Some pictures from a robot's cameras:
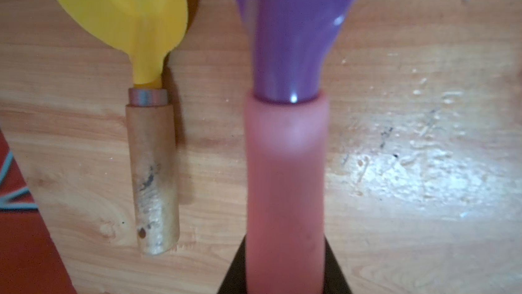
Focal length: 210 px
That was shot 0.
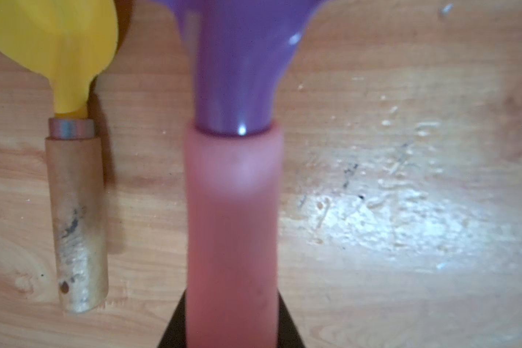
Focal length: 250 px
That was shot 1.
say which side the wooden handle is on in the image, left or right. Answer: left
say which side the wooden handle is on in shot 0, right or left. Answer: left
